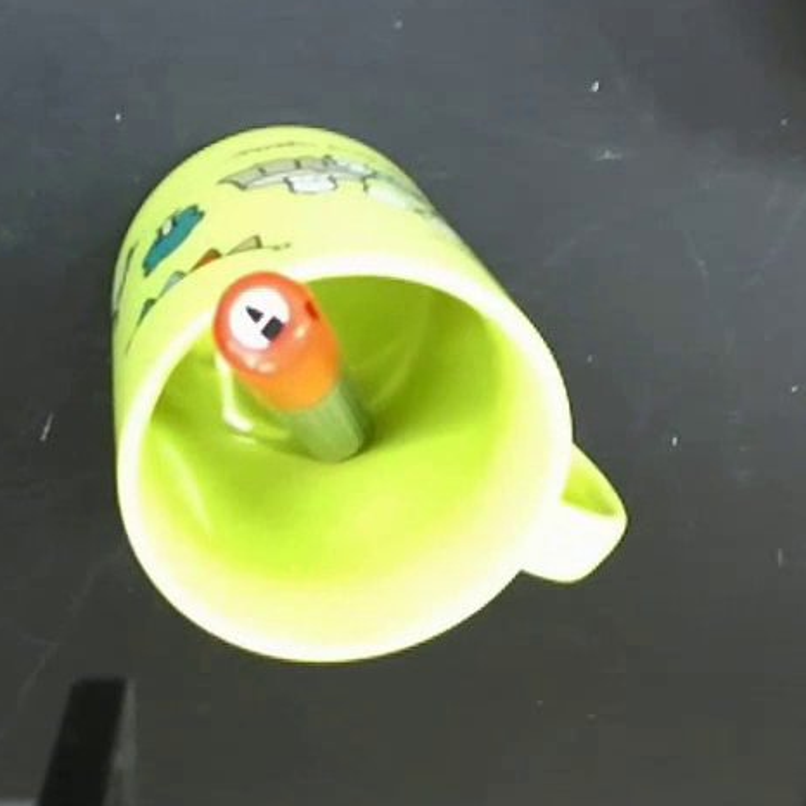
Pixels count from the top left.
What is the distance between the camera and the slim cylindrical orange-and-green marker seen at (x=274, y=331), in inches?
I'd say 7.8 inches.
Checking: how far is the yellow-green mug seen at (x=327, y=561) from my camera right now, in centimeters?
About 28.5 centimeters.
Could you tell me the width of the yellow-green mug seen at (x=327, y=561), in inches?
That'd be about 3.1 inches.
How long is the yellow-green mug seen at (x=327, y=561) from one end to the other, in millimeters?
Best guess, 121 millimeters.
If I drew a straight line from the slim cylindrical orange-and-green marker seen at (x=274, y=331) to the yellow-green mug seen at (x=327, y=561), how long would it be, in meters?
approx 0.095 meters
